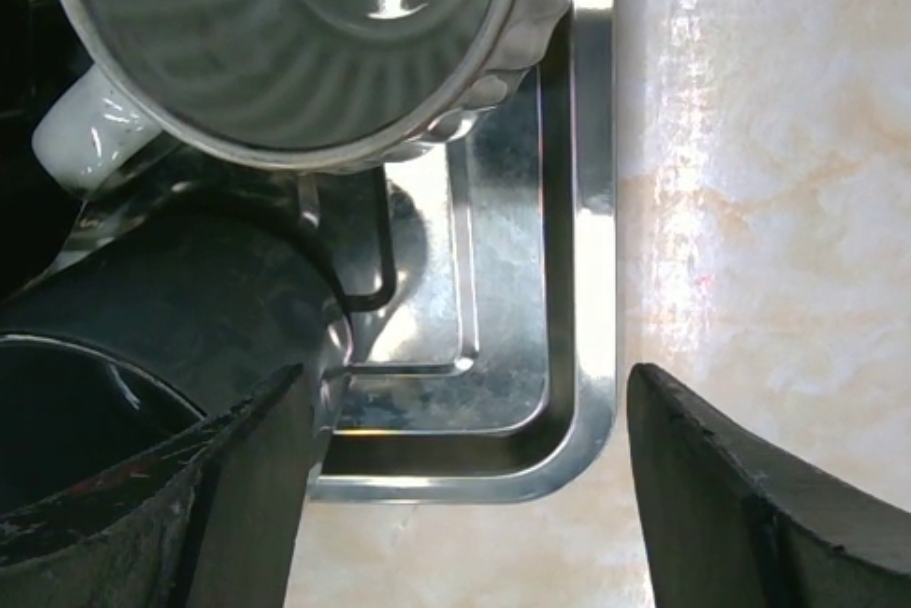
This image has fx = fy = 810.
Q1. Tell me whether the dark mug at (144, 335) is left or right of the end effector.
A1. left

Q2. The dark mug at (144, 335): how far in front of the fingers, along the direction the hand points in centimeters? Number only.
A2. 1.7

